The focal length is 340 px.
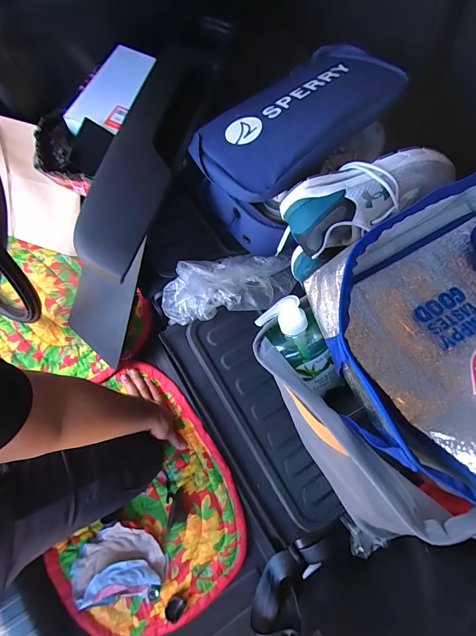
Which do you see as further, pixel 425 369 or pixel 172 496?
pixel 172 496

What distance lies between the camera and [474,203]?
495mm

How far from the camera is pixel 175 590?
2.091 ft

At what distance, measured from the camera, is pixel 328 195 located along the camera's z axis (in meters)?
0.503

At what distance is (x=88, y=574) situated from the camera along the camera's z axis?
62.7 centimetres

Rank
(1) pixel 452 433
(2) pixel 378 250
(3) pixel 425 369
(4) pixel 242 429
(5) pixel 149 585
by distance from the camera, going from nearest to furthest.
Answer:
(1) pixel 452 433 → (3) pixel 425 369 → (2) pixel 378 250 → (4) pixel 242 429 → (5) pixel 149 585

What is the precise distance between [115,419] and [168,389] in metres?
0.251

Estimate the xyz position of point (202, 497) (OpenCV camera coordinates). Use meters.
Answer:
(-0.072, 0.361, 0.678)

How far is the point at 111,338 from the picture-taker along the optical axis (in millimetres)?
720

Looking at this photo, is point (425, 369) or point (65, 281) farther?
point (65, 281)

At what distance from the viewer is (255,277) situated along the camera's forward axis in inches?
24.50

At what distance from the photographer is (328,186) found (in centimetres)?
51.1

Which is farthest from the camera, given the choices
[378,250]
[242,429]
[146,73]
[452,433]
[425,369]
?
[146,73]

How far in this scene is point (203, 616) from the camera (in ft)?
2.086

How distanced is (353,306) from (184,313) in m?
0.296

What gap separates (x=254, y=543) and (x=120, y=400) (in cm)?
40.4

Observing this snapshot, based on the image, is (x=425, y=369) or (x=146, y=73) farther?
(x=146, y=73)

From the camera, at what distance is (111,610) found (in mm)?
622

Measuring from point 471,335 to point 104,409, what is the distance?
490mm

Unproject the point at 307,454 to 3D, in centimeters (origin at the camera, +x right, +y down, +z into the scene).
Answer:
(11.1, 21.9, 54.1)

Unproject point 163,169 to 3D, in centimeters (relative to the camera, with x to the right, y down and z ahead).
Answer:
(-12.2, -24.1, 54.9)

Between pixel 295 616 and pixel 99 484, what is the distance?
42.7 cm

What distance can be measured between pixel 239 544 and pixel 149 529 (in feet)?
0.587
